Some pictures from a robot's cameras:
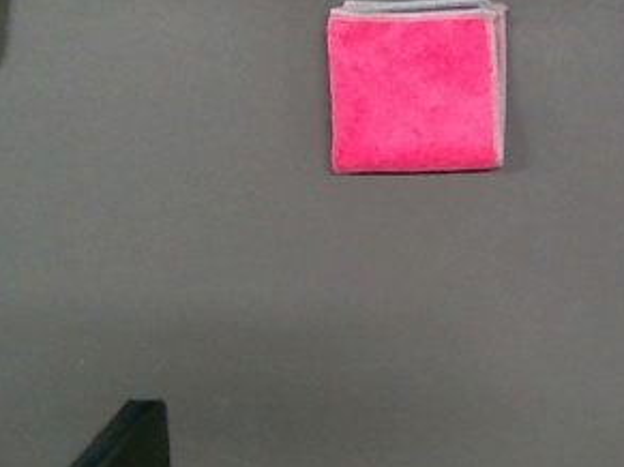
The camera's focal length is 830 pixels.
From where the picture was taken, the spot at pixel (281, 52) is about 61 centimeters away.
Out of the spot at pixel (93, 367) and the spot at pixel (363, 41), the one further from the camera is the spot at pixel (93, 367).
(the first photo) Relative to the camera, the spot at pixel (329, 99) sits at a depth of 60 centimeters.
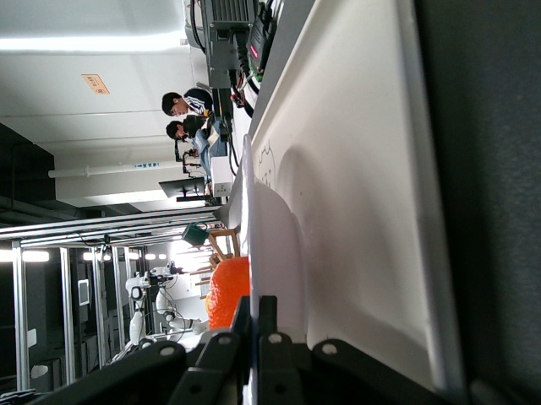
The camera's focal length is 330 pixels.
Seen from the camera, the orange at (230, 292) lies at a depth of 18 centimeters.
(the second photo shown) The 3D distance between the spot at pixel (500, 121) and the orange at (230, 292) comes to 14 centimeters.
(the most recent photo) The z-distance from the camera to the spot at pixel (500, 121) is 8 centimeters.
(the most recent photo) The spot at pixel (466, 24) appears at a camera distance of 9 centimeters.
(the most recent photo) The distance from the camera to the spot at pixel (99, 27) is 280 centimeters.
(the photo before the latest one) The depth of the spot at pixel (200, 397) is 66 centimeters.
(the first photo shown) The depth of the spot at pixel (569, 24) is 56 centimeters.
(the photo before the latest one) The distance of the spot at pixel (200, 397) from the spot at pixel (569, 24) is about 39 centimeters.
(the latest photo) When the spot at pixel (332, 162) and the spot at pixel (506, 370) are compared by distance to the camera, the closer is the spot at pixel (506, 370).
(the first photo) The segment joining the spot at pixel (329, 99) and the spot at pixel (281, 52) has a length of 5 centimeters.
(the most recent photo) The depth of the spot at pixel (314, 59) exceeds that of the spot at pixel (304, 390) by 8 centimeters.
